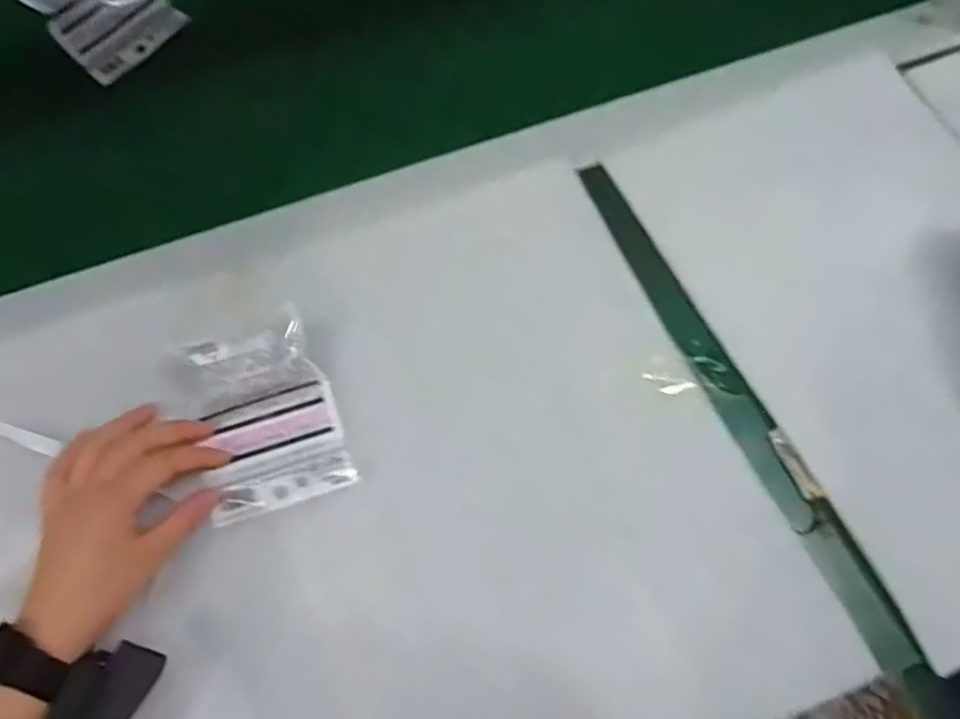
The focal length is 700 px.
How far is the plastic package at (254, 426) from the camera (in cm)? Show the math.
Edge pixels: (213, 340), (270, 513)
Physical size ≈ 11.9 cm
Size in pixels = √((270 − 213)² + (513 − 340)²) = 182 px
Depth = focal length × physical size / size in pixels = 700 × 11.9 / 182 = 45.8 cm
